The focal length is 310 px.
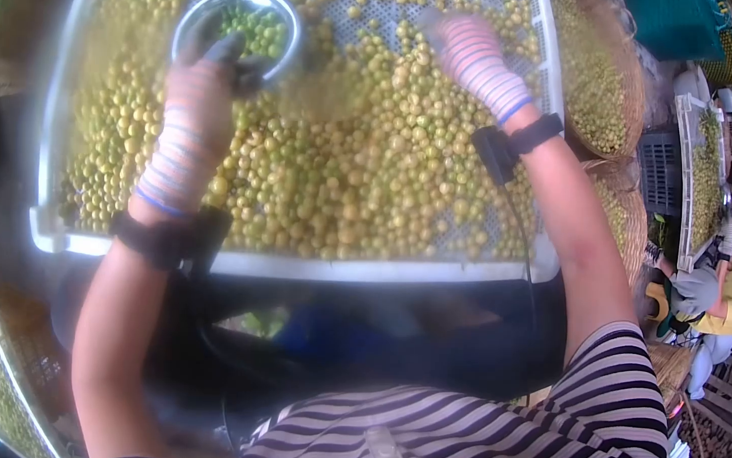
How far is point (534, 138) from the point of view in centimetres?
29.0

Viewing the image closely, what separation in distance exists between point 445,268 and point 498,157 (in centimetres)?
15.9

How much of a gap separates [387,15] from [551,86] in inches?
10.97

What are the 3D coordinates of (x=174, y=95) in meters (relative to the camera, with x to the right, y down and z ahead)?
(-0.135, -0.093, 0.175)

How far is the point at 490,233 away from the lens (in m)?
0.441

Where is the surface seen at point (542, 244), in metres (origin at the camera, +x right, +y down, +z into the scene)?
(0.285, 0.029, 0.445)

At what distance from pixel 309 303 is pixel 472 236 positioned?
0.898 ft

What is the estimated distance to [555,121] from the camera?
27.7cm

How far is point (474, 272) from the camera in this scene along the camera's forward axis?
407mm

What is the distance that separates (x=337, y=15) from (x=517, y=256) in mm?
443

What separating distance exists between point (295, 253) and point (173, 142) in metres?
0.212

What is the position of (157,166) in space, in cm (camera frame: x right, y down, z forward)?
(-14.2, -4.1, 17.5)

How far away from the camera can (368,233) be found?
38.6 cm

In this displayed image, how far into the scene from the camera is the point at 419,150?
1.276 feet

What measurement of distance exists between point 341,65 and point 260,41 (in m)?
0.108

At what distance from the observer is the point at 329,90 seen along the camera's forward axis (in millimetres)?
356

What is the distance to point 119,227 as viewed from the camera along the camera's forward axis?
0.174 m

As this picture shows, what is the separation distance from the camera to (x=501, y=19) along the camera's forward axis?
1.252 feet

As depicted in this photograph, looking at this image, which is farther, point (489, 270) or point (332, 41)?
point (489, 270)
